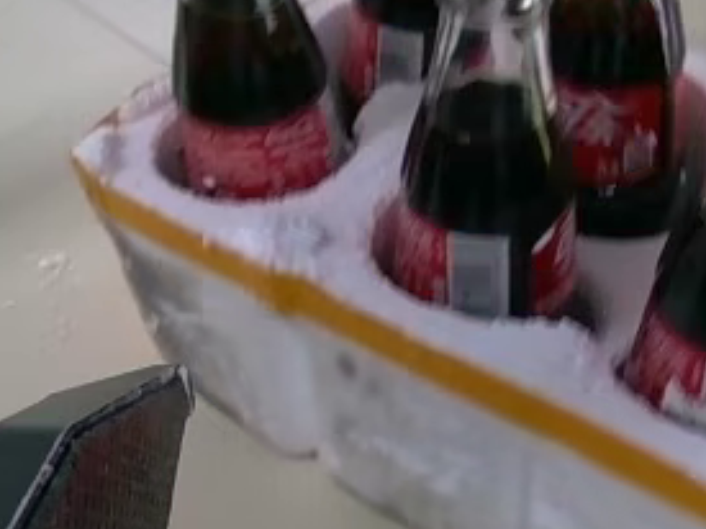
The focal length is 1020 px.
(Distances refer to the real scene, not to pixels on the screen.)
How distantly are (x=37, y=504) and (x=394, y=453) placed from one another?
23.7 cm

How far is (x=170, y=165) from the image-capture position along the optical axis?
0.34 m

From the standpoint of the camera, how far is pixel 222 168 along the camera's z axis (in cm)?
31.4

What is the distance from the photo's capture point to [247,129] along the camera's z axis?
1.008 feet

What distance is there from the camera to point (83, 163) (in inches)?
12.68

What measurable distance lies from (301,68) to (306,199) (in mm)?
39

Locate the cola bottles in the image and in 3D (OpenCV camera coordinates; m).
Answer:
(486, 124), at (0.033, -0.034, 0.254)

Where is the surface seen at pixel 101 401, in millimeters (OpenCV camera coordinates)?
(-20, 11, 82)

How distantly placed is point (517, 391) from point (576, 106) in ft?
0.33

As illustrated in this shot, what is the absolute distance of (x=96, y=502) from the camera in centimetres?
7.7

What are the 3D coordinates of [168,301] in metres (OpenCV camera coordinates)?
(-0.060, 0.013, 0.334)

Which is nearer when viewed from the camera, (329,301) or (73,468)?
(73,468)

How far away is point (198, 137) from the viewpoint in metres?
0.31

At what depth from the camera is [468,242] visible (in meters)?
0.27

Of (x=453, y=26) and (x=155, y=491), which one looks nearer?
(x=155, y=491)

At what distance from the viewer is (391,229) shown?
0.31m

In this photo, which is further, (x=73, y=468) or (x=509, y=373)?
(x=509, y=373)

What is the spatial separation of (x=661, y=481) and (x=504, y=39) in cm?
11.0
